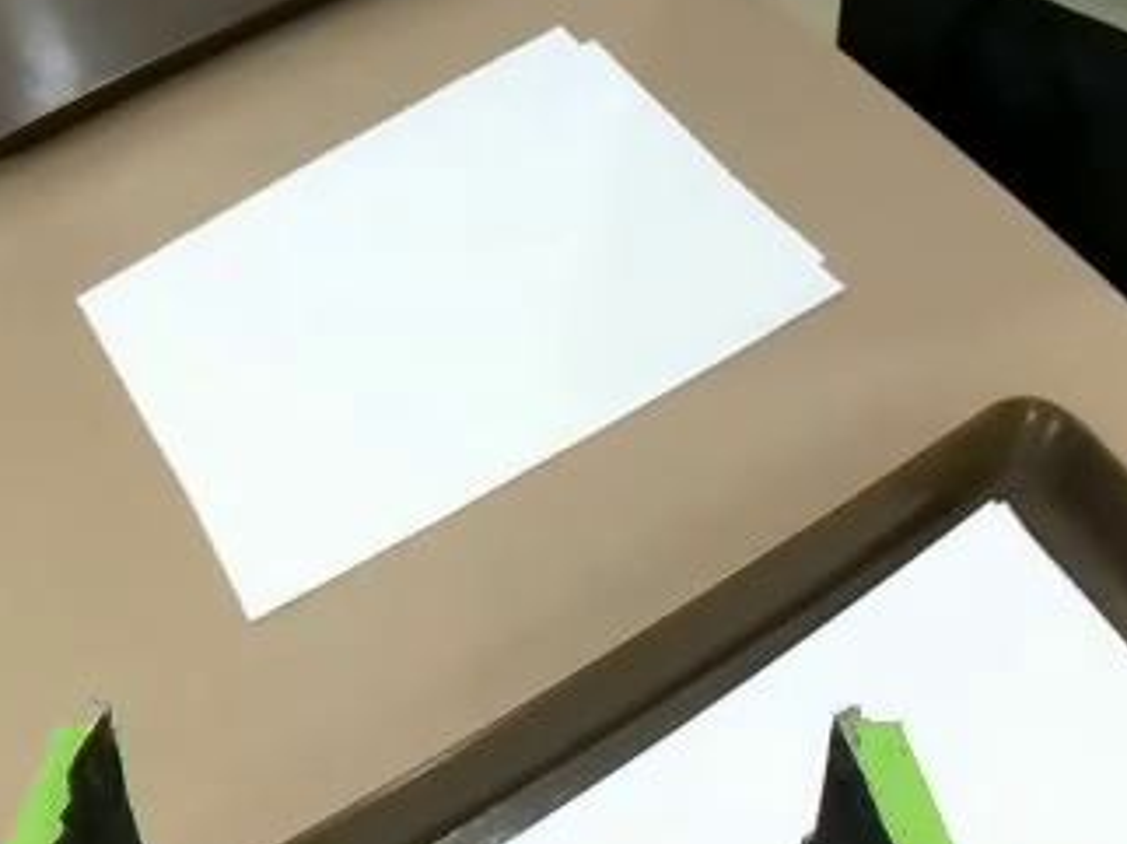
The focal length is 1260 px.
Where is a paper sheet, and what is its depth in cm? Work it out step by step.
Location: (516, 264)
Edge pixels: (168, 457), (709, 155)
Span in pixels = √((709 − 168)² + (457 − 155)²) = 620 px
Physical span ≈ 29.4 cm
Depth = focal length × physical span / span in pixels = 1260 × 29.4 / 620 = 59.7 cm
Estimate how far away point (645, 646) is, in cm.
44.2
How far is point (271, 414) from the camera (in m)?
0.555
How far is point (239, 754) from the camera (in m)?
0.467
